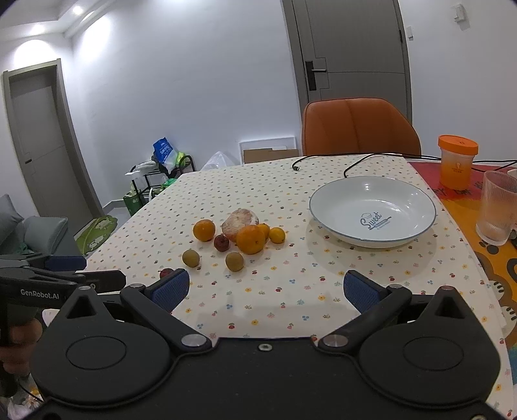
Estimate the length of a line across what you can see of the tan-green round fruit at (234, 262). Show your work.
True span ≈ 2.7 cm
Edges: (231, 252), (238, 271)
Apparent span = √((238 - 231)² + (271 - 252)²) = 20 px
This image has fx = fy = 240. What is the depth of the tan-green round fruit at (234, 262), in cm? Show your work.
Distance = focal length × true span / apparent span = 240 × 2.7 / 20 = 32.4 cm
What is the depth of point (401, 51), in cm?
126.1
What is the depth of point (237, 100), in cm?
174.2
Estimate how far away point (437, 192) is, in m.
0.421
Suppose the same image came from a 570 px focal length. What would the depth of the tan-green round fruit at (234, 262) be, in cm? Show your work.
Distance = focal length × true span / apparent span = 570 × 2.7 / 20 = 77.0 cm
